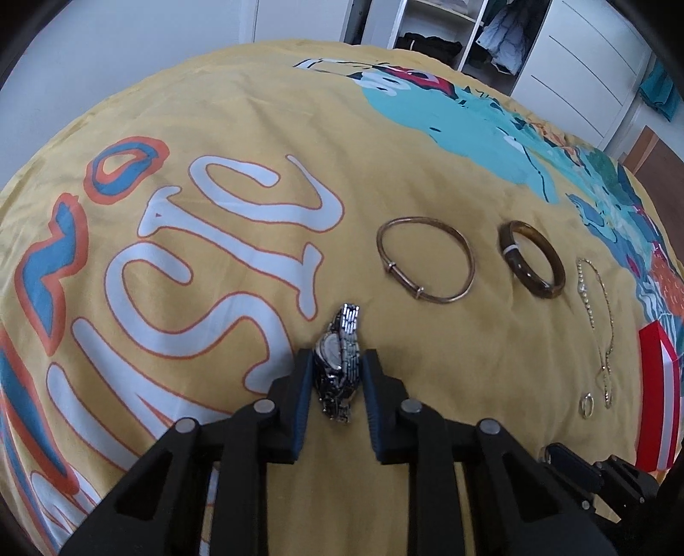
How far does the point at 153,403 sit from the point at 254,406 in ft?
0.148

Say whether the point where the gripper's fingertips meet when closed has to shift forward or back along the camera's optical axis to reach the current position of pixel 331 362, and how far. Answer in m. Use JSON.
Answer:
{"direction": "back", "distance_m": 0.025}

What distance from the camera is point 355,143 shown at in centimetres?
19.5

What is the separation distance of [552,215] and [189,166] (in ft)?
1.165

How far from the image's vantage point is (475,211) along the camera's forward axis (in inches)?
7.12

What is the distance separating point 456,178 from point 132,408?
265 millimetres

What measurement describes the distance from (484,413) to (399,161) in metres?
0.189

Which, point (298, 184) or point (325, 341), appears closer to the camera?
point (325, 341)

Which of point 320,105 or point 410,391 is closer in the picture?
point 410,391

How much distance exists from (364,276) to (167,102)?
12.52 inches

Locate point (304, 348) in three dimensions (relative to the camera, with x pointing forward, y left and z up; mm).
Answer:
(106, 14, -25)

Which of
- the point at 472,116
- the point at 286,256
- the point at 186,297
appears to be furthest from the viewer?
the point at 472,116

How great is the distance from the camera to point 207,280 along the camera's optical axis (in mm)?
110

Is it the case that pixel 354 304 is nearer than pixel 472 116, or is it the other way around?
pixel 354 304

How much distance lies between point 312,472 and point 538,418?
13.0 cm

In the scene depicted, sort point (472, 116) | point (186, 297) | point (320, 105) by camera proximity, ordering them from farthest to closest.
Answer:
point (472, 116)
point (320, 105)
point (186, 297)

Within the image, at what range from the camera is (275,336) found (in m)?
0.105

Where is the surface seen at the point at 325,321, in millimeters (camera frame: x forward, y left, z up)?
(115, 6, -15)

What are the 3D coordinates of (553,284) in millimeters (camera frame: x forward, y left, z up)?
(162, -176, 4)

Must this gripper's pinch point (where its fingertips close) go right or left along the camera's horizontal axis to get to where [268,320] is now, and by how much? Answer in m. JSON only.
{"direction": "left", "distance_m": 0.029}

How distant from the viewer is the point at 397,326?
0.123m

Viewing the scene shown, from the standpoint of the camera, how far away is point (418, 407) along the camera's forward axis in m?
0.076

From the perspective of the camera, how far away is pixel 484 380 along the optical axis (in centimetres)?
11.5

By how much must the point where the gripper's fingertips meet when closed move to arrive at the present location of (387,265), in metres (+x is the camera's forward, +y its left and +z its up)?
(0.010, -0.027, 0.047)

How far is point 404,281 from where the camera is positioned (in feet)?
0.451

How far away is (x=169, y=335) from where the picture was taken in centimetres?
9.2

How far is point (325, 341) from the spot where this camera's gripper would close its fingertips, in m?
0.025
